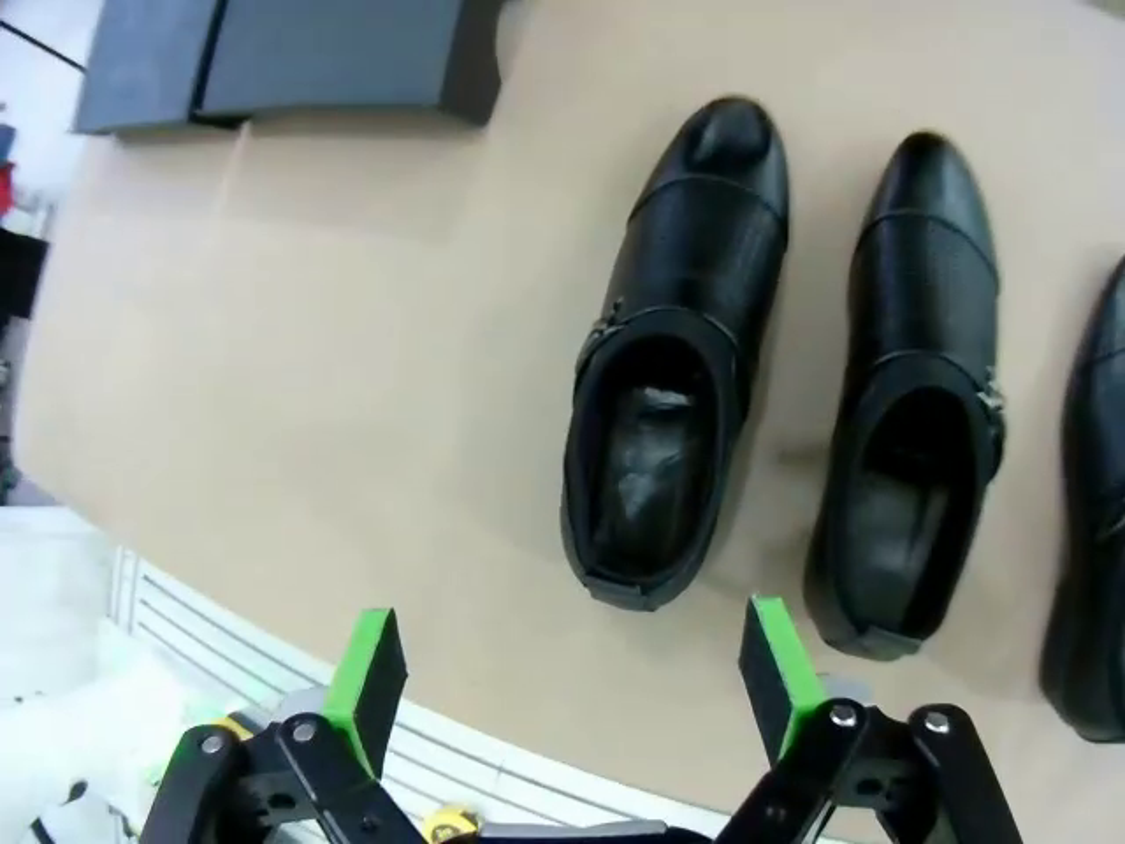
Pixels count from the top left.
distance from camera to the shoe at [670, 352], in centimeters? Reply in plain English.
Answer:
The depth of the shoe at [670, 352] is 25.5 cm.
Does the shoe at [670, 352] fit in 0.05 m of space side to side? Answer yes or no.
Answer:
No.
